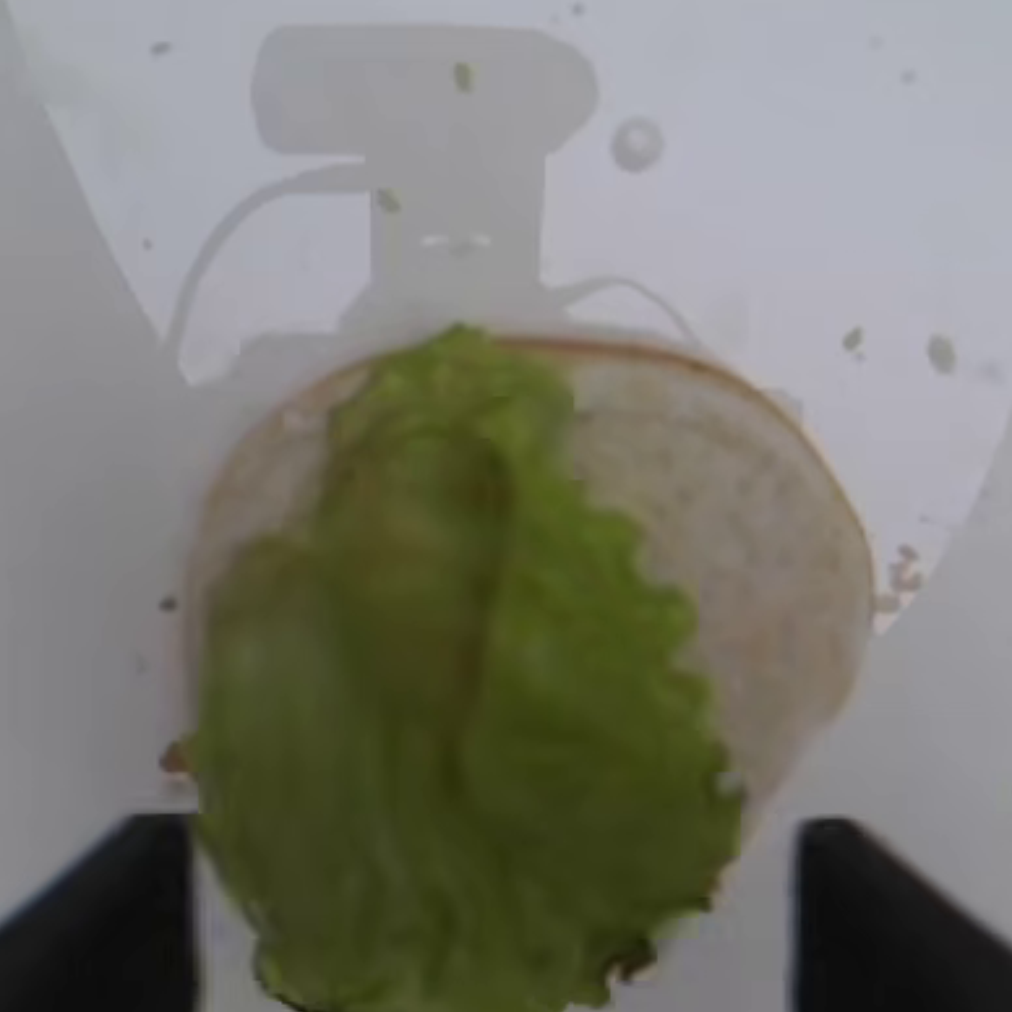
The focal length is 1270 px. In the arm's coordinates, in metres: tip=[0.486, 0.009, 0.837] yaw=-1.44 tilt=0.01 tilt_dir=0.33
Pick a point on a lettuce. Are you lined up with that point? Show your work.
Lettuce: pixel (452, 736)
Where the gripper would land: (495, 848)
Error right in the picture ≈ -0.004 m
Error up in the picture ≈ 0.013 m
Picture right, in the arm's axes = (cos(yaw), sin(yaw)) = (cos(-1.44), sin(-1.44)) = (0.130, -0.991)
Picture up, in the arm's axes = (-sin(yaw), cos(yaw)) = (0.991, 0.130)
Move = error right * picture right + error up * picture up = -0.004 * (0.130, -0.991) + 0.013 * (0.991, 0.130) = (0.012, 0.006) m
Goal = tip + move = (0.486, 0.009) + (0.012, 0.006) = (0.498, 0.015) m
Length of the move = sqrt(0.012^2 + 0.006^2) = 0.013 m
Lined up (within 0.02 m)? 0.013 < 0.02, so yes
